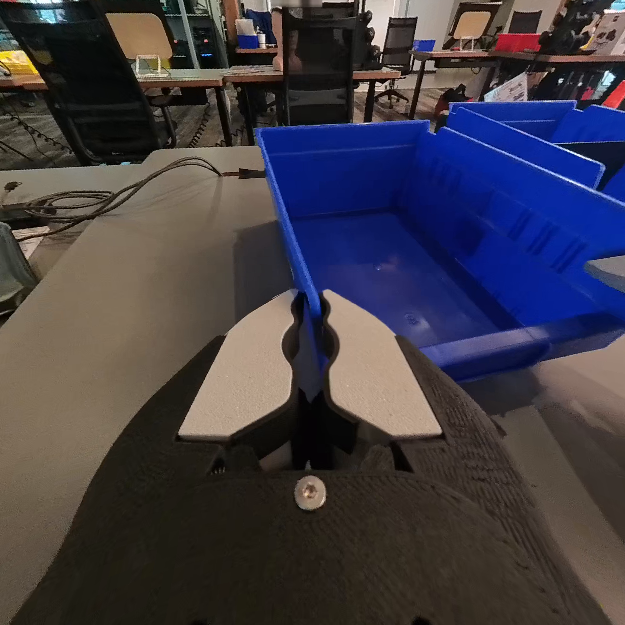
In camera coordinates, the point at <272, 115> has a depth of 3615 mm.
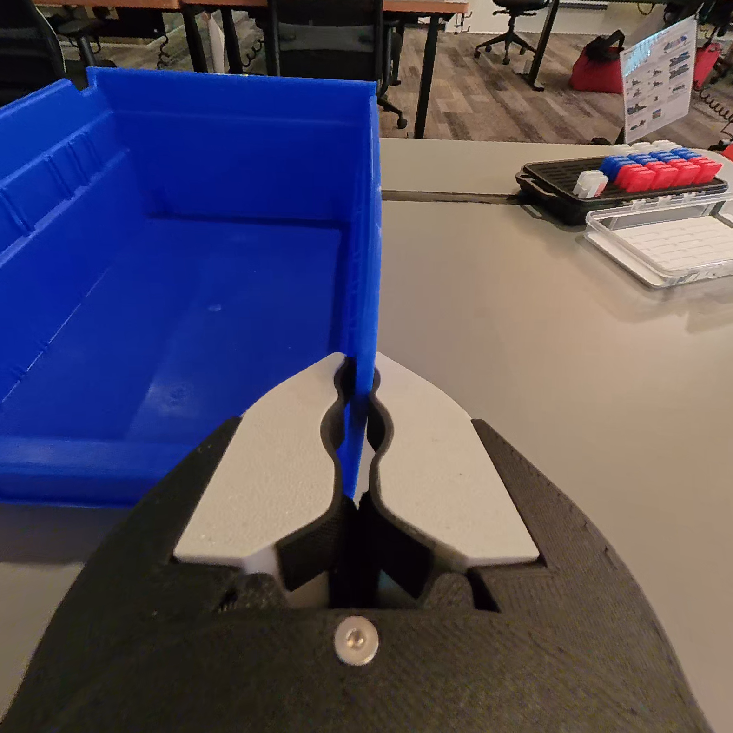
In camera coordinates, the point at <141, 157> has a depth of 311 mm.
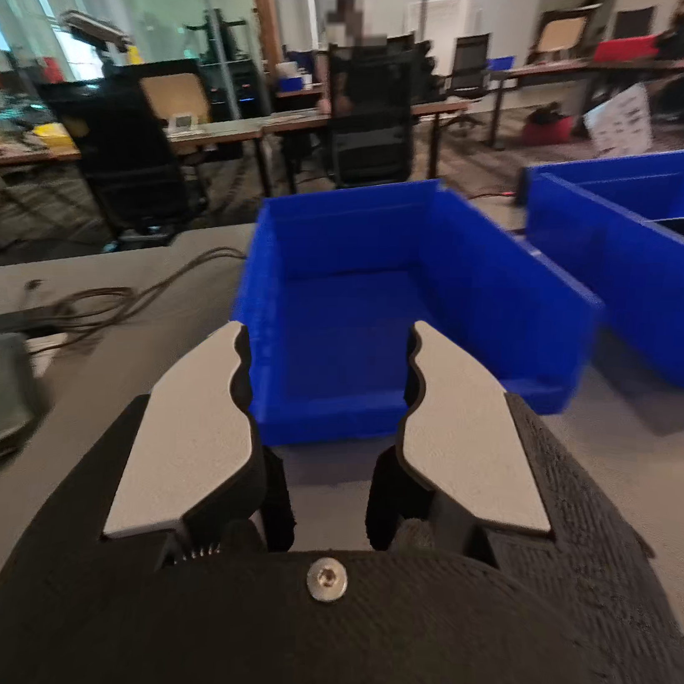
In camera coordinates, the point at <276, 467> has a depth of 235 mm.
